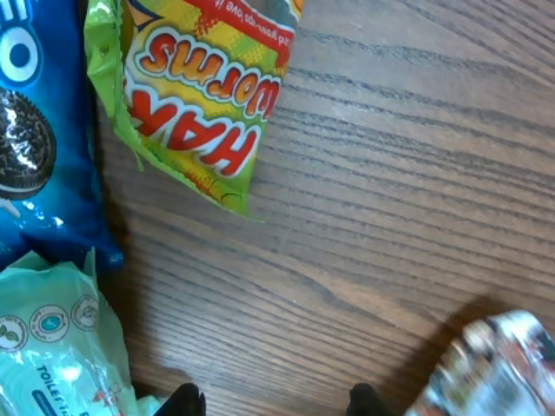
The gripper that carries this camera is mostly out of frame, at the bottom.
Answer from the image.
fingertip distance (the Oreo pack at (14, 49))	143 millimetres
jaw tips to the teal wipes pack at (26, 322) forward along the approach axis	70 millimetres
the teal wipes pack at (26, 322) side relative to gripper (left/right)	Left
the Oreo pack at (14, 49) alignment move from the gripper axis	86 millimetres to the left, then 67 millimetres up
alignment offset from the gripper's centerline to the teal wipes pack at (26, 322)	92 millimetres to the left, then 28 millimetres down
